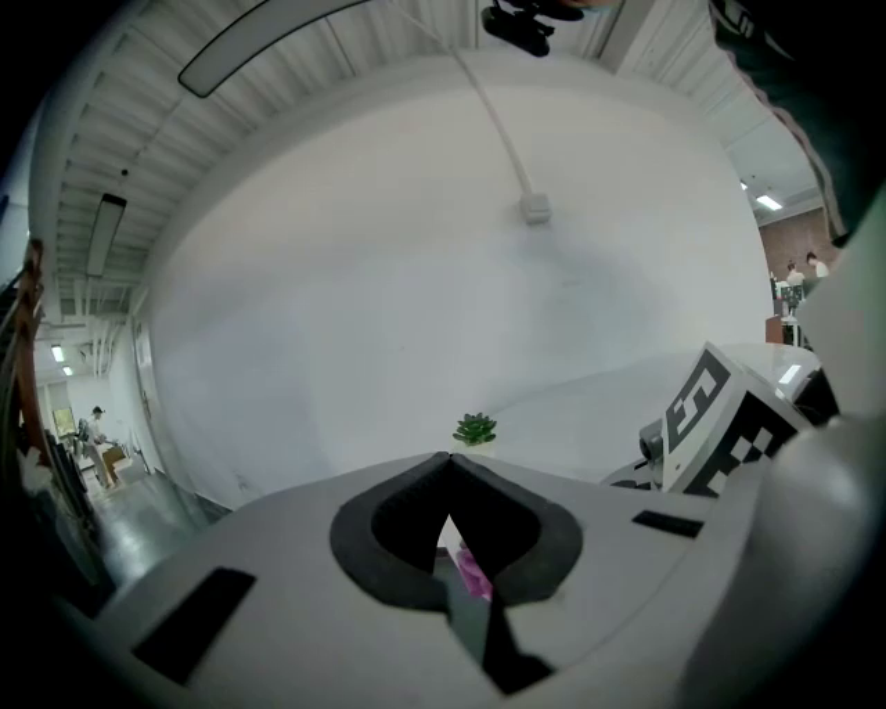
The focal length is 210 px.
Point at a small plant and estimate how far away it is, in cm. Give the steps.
Pixel: (475, 432)
Edges: (460, 422), (494, 439)
Size in the image = sqrt((494 - 460)**2 + (439 - 422)**2) = 38 px
True size ~ 6.4 cm
Distance = focal length * true size / size in the image = 210 * 6.4 / 38 = 35.4 cm
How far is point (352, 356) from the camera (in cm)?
69.9
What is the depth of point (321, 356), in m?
0.709
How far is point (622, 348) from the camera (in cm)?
61.1
